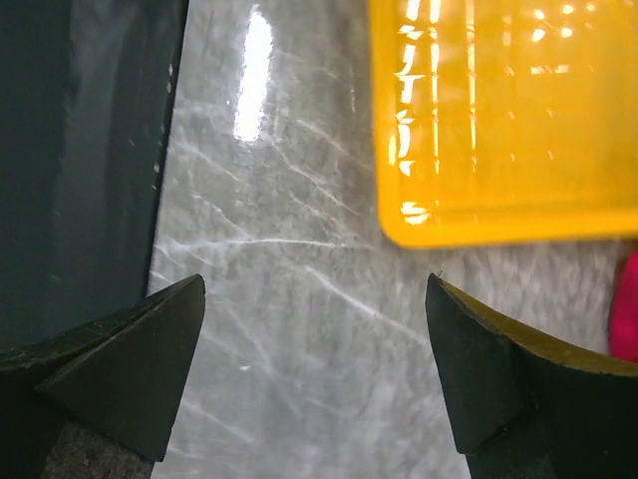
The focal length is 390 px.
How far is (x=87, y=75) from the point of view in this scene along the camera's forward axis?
0.828 feet

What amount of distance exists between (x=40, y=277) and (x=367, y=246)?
0.224 meters

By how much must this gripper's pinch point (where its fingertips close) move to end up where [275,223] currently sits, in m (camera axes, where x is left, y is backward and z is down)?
(0.029, -0.116, -0.028)

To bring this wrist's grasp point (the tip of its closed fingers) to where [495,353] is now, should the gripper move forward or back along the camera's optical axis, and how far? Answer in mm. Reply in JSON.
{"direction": "back", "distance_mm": 63}

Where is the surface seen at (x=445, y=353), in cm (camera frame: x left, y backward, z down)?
(-3.7, -12.4, 3.7)

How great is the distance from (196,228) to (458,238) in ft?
0.551

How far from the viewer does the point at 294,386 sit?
0.906 feet

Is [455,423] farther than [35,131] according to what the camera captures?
No

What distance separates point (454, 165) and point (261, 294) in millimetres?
156

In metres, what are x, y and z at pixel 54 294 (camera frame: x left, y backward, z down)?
(0.187, -0.266, 0.039)

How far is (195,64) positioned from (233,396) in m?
0.228

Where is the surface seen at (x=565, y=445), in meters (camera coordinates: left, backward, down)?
(-0.039, -0.063, 0.034)

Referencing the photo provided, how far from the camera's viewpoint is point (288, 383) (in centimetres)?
27.6

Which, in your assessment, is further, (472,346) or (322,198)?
(322,198)

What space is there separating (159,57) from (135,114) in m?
0.040

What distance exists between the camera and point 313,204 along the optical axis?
0.264 metres

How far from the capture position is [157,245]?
0.874 feet

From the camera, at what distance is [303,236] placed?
10.47 inches

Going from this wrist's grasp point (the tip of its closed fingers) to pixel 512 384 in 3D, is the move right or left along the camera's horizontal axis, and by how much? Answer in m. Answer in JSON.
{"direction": "right", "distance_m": 0.043}

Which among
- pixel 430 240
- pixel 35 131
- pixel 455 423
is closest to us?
pixel 455 423

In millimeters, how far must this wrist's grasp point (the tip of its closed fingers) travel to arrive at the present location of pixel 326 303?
125

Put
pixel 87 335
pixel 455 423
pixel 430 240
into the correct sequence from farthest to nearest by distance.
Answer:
pixel 430 240
pixel 455 423
pixel 87 335

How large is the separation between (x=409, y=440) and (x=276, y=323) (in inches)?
5.04

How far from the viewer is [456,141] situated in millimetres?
259

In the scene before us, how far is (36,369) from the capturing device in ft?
0.215

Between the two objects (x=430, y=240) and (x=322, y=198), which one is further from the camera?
(x=322, y=198)

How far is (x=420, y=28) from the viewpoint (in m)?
0.252
